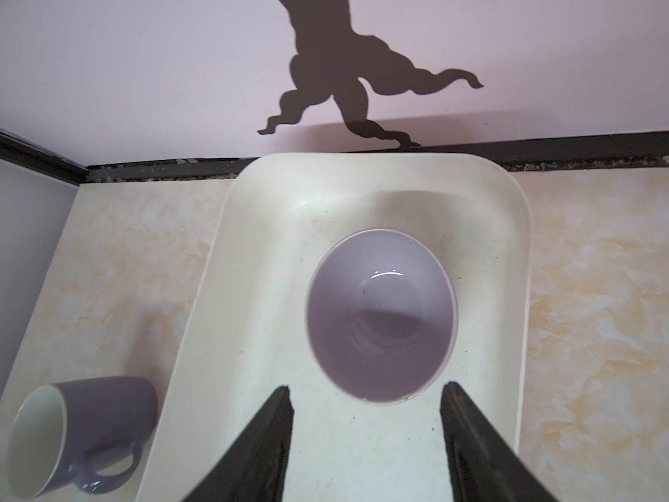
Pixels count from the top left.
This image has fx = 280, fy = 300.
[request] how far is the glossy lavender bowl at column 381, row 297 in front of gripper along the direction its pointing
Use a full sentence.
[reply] Depth-wise, along the approach, the glossy lavender bowl at column 381, row 297 lies in front of the fingers by 5.4 inches.
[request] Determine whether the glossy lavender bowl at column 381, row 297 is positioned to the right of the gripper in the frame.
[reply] yep
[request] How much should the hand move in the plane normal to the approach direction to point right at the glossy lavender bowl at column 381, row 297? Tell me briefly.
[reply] Shift 0.6 inches right and 2.6 inches down.
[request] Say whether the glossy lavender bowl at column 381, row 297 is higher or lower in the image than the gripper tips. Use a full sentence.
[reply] The glossy lavender bowl at column 381, row 297 is higher in the image.
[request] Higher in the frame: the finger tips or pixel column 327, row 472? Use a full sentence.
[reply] The finger tips are higher in the frame.
